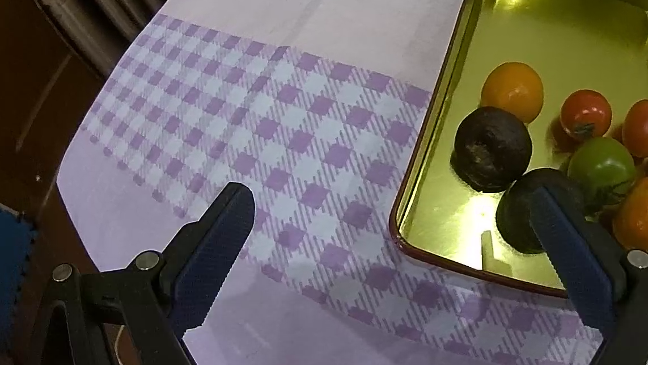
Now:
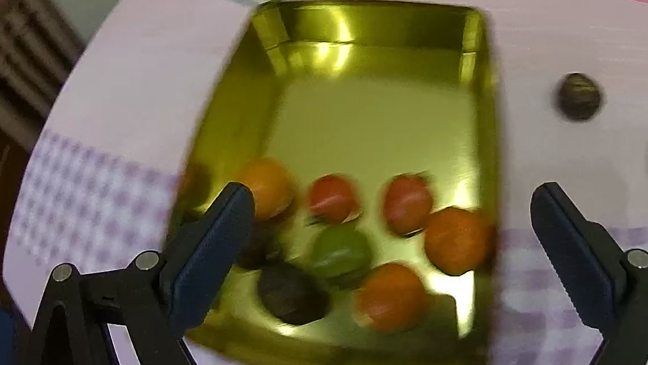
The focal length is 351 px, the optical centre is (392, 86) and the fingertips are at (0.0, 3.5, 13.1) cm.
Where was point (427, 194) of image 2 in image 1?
out of view
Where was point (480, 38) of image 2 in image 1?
out of view
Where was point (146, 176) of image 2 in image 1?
[331, 71]
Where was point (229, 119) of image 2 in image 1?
[465, 23]
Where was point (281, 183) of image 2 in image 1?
[539, 91]
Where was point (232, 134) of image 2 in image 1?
[467, 37]
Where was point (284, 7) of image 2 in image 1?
out of view
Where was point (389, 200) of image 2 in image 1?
[635, 121]
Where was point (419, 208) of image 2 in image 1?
out of view
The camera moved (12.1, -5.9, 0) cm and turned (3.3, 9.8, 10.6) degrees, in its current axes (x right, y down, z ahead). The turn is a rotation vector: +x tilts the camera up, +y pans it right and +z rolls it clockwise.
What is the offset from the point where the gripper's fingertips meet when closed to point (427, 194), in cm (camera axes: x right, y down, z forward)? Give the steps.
Same point in image 1: out of view, so can't triangulate
Depth: about 19.2 cm
Right of the camera: about 2.0 cm
Down from the camera: about 6.1 cm
From the fingertips = (right, down, depth) - fingertips = (2.0, 6.1, 19.2) - (0.0, 3.5, 13.1) = (2.0, 2.6, 6.1) cm
Is that point where the fingertips would close? no
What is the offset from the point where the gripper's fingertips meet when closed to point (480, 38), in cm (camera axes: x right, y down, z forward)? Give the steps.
Same point in image 1: out of view, so can't triangulate
Depth: about 25.6 cm
Right of the camera: about 6.6 cm
Down from the camera: about -3.6 cm
From the fingertips = (right, down, depth) - fingertips = (6.6, -3.6, 25.6) - (0.0, 3.5, 13.1) = (6.6, -7.1, 12.5) cm
Is that point where the fingertips would close? no
